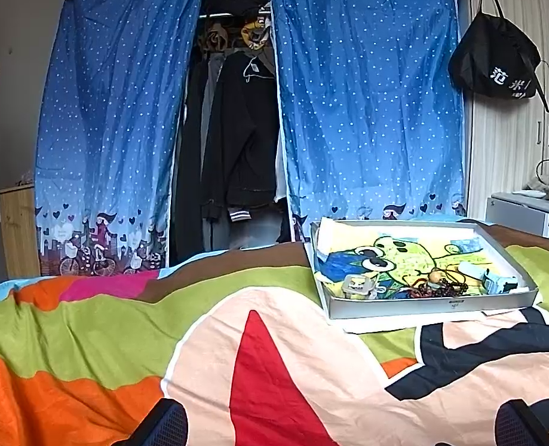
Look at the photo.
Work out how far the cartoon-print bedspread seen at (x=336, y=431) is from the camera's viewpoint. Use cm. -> 32.8
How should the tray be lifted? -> Grip it by the rim and keep it level so the loose items inside don't spill.
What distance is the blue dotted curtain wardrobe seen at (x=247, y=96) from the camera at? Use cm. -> 125.7
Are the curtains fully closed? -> No, there is a gap between them showing hanging clothes.
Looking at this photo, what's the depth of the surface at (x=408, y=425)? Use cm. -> 31.2
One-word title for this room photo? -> Bedroom
